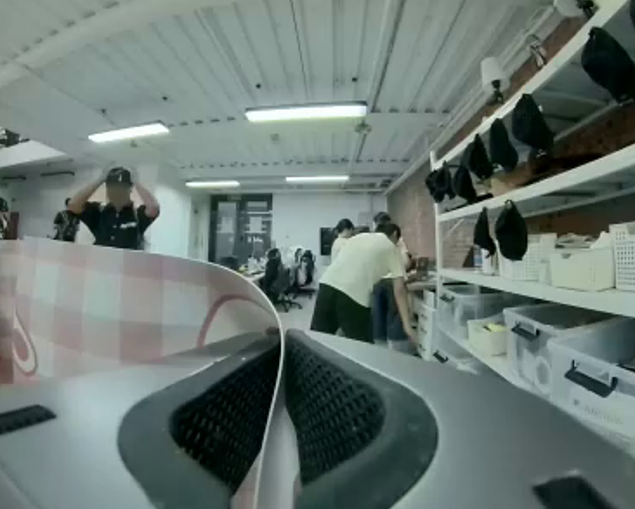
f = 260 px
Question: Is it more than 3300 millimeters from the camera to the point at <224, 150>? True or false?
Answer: true

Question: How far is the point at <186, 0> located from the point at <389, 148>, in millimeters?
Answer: 3747 millimeters

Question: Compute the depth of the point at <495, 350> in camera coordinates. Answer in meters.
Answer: 1.293 meters

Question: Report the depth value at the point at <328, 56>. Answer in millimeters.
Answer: 1916 millimeters

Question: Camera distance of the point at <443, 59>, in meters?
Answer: 1.899 meters

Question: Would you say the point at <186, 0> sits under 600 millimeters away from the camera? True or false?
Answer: false

